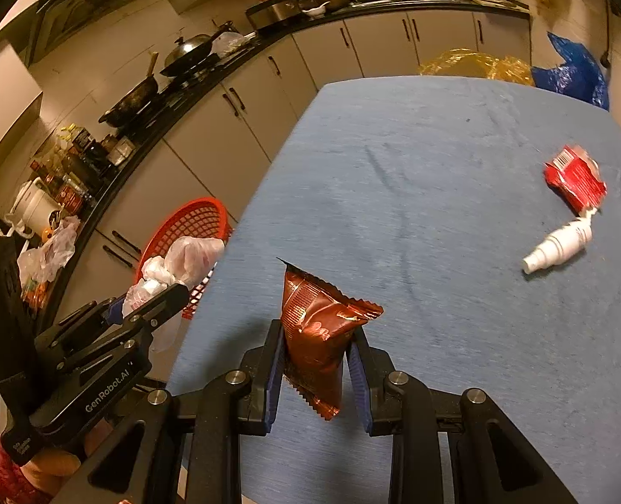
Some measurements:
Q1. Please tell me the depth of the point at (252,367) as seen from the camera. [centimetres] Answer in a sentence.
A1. It's 8.3 cm away.

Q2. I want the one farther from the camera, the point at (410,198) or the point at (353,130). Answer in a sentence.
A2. I'd go with the point at (353,130).

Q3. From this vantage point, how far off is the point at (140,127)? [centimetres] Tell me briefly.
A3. Maybe 86.2 cm.

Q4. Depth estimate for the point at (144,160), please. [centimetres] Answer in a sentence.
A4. It's 70.9 cm away.

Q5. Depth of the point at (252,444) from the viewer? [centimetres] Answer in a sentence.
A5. That's 18.4 cm.

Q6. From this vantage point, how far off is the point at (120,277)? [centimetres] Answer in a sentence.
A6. It's about 68.9 cm away.

